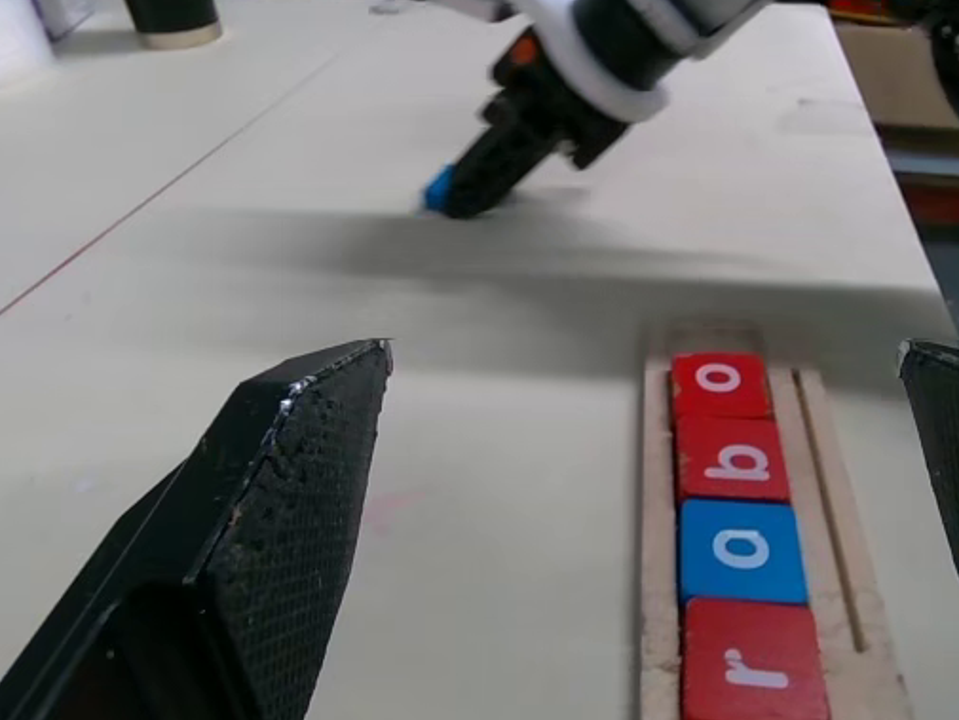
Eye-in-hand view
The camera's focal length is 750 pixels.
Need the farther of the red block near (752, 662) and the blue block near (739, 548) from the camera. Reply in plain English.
In terms of distance to the camera, between the red block near (752, 662) and the blue block near (739, 548) the larger belongs to the blue block.
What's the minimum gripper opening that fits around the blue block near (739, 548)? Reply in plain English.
From the image, the width of the blue block near (739, 548) is estimated at 3.1 centimetres.
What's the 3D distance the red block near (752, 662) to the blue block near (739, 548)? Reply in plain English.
The distance from the red block near (752, 662) to the blue block near (739, 548) is 3.2 centimetres.
